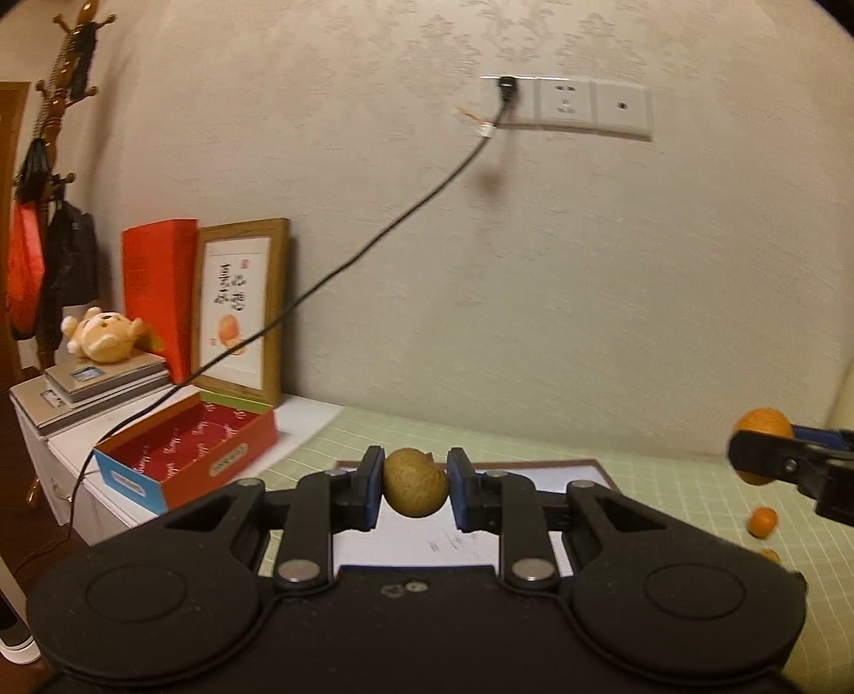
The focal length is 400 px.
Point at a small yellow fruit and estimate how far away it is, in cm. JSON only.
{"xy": [413, 480], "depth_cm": 12.8}
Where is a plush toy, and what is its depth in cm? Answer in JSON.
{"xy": [105, 338], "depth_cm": 65.4}
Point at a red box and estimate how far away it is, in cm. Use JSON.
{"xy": [158, 254], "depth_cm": 70.4}
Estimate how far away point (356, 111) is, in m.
0.585
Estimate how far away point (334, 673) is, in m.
0.039
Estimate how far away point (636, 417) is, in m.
0.564
